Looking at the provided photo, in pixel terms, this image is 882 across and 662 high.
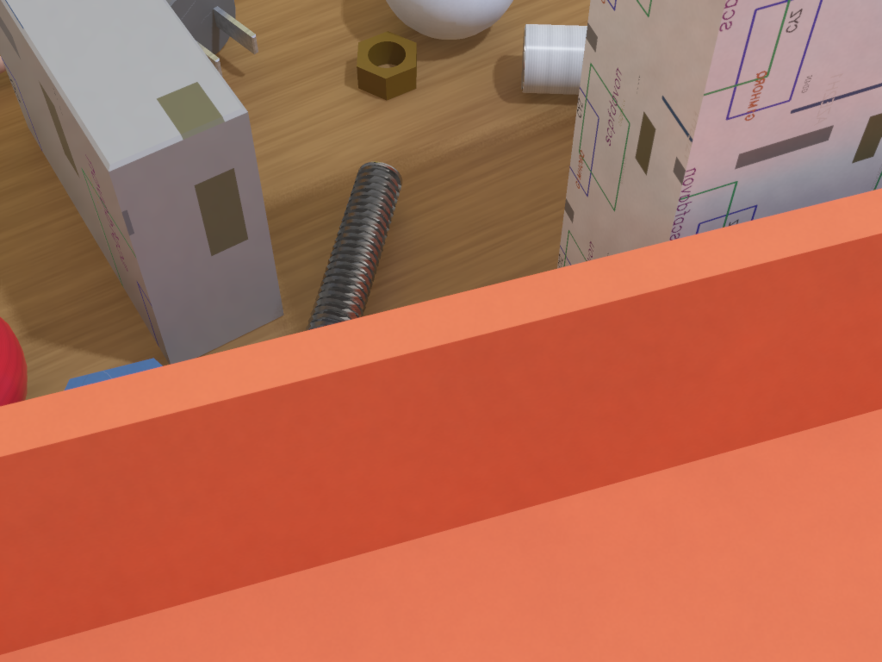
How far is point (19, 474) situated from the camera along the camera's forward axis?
0.207 metres

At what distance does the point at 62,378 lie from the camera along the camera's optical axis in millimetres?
298

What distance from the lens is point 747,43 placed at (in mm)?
200

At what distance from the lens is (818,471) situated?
28.1cm

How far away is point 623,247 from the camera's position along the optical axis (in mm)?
260

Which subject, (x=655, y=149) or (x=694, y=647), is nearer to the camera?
(x=655, y=149)

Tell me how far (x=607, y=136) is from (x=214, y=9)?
143 mm

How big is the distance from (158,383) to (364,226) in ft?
0.347

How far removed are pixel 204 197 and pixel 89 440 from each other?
0.238ft

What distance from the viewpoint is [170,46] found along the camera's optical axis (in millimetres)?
259

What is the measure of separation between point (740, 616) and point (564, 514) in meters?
0.042

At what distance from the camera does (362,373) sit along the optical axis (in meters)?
0.213

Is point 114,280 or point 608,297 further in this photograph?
point 114,280

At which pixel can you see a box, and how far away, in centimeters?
[149, 161], 24.5 centimeters

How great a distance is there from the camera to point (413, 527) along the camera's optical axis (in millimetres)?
267

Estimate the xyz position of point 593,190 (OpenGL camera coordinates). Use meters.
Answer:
(0.032, 0.029, -0.266)

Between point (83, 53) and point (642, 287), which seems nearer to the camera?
point (642, 287)

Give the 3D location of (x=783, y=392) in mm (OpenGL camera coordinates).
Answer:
(72, -13, -268)
